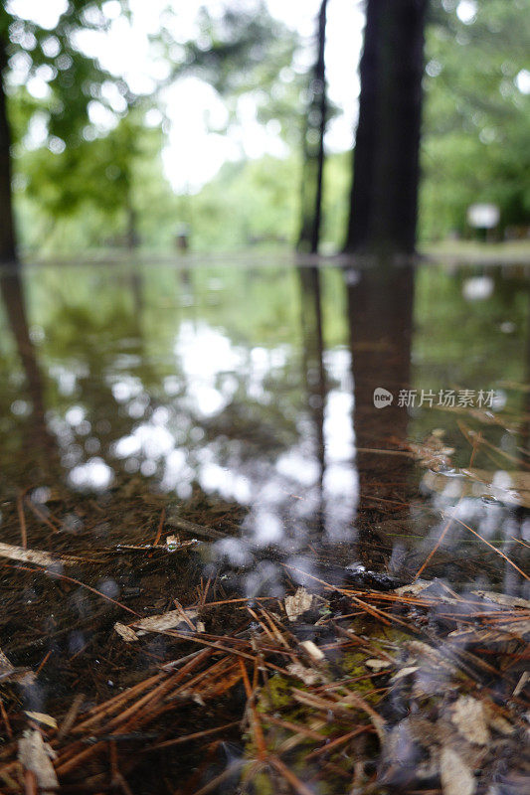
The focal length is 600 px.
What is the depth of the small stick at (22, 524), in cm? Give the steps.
Opposite edges: (19, 494), (25, 549)
Real size ~ 3.3 cm
Size in pixels = sqrt((25 - 19)**2 + (549 - 494)**2) = 55 px
Depth = focal length * real size / size in pixels = 600 * 3.3 / 55 = 36.0 cm
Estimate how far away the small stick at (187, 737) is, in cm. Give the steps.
Opposite edges: (146, 750), (238, 724)
Real size ~ 3.2 cm
Size in pixels = sqrt((238 - 146)**2 + (750 - 724)**2) = 96 px
Depth = focal length * real size / size in pixels = 600 * 3.2 / 96 = 20.0 cm
